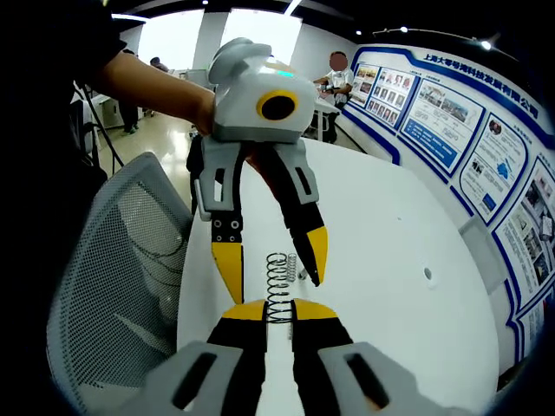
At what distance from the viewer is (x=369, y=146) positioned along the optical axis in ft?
9.95

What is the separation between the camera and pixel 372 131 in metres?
2.92

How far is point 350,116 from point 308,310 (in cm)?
449.0

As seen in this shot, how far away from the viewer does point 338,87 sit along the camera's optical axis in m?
2.03

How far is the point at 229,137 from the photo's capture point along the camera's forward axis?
0.427 ft

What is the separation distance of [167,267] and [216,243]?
0.751ft

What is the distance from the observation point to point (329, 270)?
329 millimetres

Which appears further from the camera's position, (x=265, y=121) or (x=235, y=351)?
(x=265, y=121)

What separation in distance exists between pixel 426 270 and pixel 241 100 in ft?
1.90

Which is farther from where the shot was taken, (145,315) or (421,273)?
(421,273)

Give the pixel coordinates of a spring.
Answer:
(277, 288)

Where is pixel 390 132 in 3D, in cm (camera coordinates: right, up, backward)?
(184.3, 137.9, -244.4)

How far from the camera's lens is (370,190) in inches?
23.49

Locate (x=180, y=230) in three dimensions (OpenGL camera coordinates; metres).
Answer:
(-0.196, -0.033, -0.319)

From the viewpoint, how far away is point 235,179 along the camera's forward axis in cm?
13.4

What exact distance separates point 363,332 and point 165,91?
1.556 feet

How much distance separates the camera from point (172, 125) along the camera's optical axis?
2392 millimetres

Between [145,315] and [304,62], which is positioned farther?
[304,62]
